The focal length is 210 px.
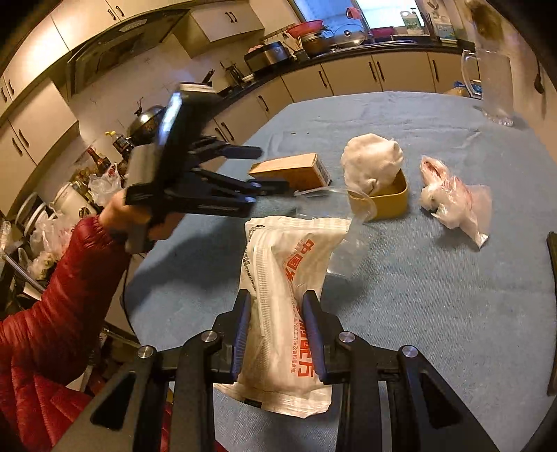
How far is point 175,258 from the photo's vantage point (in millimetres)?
296

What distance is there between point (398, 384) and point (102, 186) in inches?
41.60

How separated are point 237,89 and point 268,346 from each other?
1616mm

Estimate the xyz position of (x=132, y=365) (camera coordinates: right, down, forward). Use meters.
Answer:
(-0.052, 0.046, 0.054)

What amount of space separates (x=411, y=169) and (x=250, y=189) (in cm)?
19.1

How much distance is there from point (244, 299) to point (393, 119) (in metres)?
0.38

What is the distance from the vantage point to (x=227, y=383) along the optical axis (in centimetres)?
6.4

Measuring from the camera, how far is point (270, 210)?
0.27 metres

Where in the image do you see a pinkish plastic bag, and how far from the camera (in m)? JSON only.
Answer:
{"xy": [453, 198], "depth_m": 0.116}

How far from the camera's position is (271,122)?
51.0cm

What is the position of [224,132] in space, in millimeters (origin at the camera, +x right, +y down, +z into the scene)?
(-281, -606, 1069)

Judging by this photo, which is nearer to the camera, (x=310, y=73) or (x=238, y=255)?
(x=238, y=255)

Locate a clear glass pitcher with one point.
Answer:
[494, 87]

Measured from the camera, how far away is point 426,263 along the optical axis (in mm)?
141

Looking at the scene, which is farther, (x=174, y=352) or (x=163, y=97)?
(x=163, y=97)

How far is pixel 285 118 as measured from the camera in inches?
19.33

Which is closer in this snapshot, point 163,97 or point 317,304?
point 317,304

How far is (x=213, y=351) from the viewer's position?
7.1 centimetres

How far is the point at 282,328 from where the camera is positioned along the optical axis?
0.10 meters

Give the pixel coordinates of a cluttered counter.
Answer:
[331, 45]
